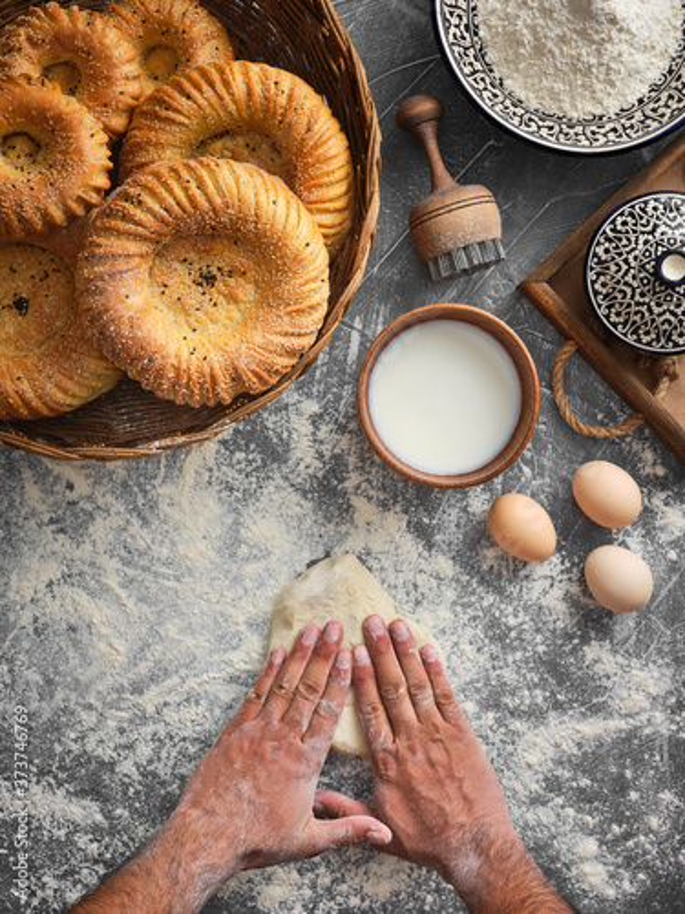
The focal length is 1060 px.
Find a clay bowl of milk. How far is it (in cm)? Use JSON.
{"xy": [448, 395], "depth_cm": 81.7}
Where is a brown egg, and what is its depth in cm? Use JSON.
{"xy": [618, 578], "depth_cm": 82.6}
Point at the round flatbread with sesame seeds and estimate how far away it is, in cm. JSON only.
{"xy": [203, 280], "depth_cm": 71.6}
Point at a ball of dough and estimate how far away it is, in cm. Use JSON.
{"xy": [344, 607], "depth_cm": 84.3}
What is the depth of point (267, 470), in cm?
84.8
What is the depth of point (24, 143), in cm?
71.2
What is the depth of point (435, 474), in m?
0.81
